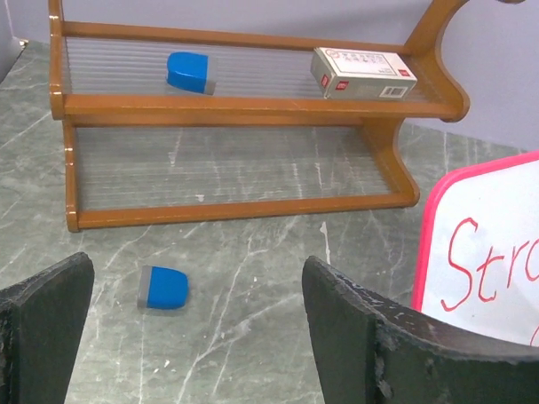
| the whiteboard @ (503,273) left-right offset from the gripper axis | Right: 9 in |
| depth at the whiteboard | 12 in |
